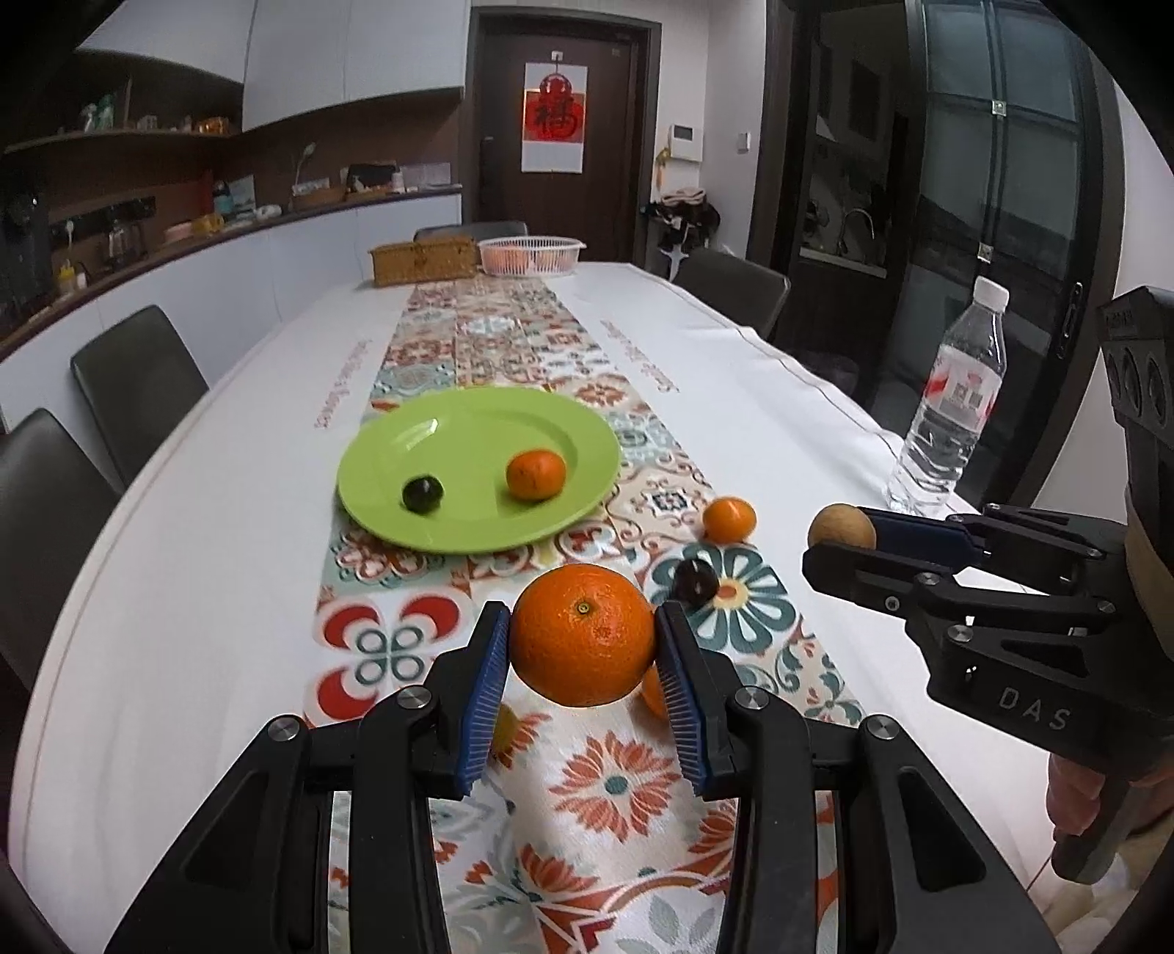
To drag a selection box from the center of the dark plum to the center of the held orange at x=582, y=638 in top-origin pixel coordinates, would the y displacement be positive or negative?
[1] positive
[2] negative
[1] positive
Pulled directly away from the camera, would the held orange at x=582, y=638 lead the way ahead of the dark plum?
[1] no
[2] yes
[1] no
